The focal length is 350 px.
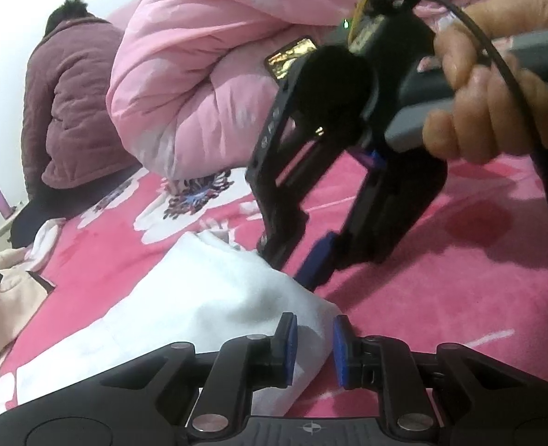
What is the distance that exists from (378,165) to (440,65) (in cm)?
6.6

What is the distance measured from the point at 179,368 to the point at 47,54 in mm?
1097

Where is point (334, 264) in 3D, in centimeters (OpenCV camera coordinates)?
(3.5, 2.4, 19.9)

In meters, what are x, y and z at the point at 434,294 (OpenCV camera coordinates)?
(0.093, 0.041, 0.183)

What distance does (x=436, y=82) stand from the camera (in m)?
0.148

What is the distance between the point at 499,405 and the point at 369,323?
136 millimetres

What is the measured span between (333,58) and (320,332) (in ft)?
0.440

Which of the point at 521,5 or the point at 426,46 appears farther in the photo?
the point at 426,46

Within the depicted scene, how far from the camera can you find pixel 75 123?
789 mm

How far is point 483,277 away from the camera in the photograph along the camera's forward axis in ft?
0.577

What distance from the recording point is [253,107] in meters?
0.444

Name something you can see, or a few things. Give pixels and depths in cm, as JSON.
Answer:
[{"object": "bright pink floral bed blanket", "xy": [474, 289], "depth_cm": 17.3}, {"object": "maroon padded jacket", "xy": [67, 103], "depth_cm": 79.1}]

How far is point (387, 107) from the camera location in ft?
0.556

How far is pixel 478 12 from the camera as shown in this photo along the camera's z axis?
128 mm

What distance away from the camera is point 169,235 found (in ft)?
1.353

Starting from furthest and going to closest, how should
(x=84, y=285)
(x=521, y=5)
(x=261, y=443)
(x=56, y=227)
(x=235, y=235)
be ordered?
(x=56, y=227) → (x=84, y=285) → (x=235, y=235) → (x=521, y=5) → (x=261, y=443)

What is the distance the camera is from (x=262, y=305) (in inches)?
6.24

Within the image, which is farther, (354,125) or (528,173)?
(528,173)
